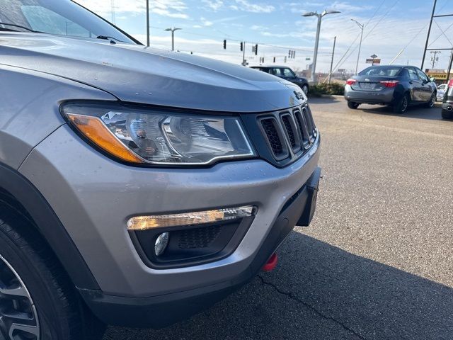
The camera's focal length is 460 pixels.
foreground pick, the fog light housing seen at <190, 218> vs point <304, 261>: fog light housing seen at <190, 218>
depth reading for the black grille seen at <289, 133> (meters): 1.71
distance camera to the headlight lens seen at <160, 134> (meters): 1.34
3D dist the black grille seen at <289, 133> to the headlight lens seen at <160, 134> (meters): 0.56
viewer distance to point <345, 263> (meters): 2.36
sensor-to-point <7, 149> distance (meters): 1.30
point <24, 190> z distance from camera (meters): 1.30
